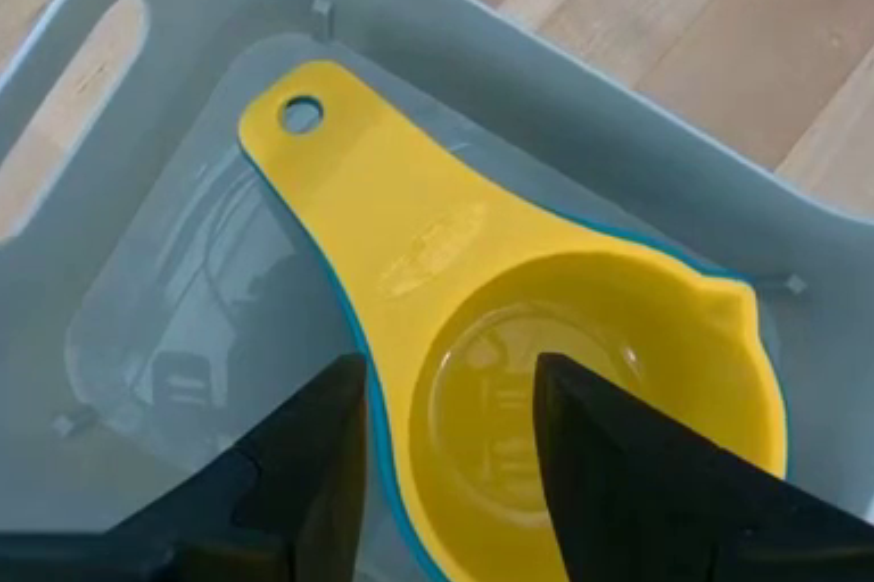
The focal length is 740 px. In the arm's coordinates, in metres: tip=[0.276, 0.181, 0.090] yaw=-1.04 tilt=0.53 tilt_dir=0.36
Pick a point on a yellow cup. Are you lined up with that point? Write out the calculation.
Yellow cup: at (481, 283)
Where the gripper would land: (412, 381)
Error right in the image ≈ 0.014 m
Error up in the image ≈ 0.020 m
Image right, in the arm's axes = (cos(yaw), sin(yaw)) = (cos(-1.04), sin(-1.04)) = (0.506, -0.862)
Image up, in the arm's axes = (-sin(yaw), cos(yaw)) = (0.862, 0.506)
Move = error right × image right + error up × image up = 0.014 × (0.506, -0.862) + 0.020 × (0.862, 0.506) = (0.024, -0.002) m
Target = tip + move = (0.276, 0.181) + (0.024, -0.002) = (0.300, 0.179) m
Distance to move = √(0.024² + (-0.002)²) = 0.024 m
Lined up (within 0.02 m)? 0.024 ≥ 0.02, so no
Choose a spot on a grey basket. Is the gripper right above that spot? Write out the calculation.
Grey basket: at (149, 312)
Where the gripper would land: (412, 381)
Error right in the image ≈ -0.063 m
Error up in the image ≈ 0.019 m
Image right, in the arm's axes = (cos(yaw), sin(yaw)) = (cos(-1.04), sin(-1.04)) = (0.506, -0.862)
Image up, in the arm's axes = (-sin(yaw), cos(yaw)) = (0.862, 0.506)
Move = error right × image right + error up × image up = -0.063 × (0.506, -0.862) + 0.019 × (0.862, 0.506) = (-0.016, 0.064) m
Target = tip + move = (0.276, 0.181) + (-0.016, 0.064) = (0.260, 0.245) m
Distance to move = √((-0.016)² + 0.064²) = 0.066 m
Lined up (within 0.02 m)? 0.066 ≥ 0.02, so no
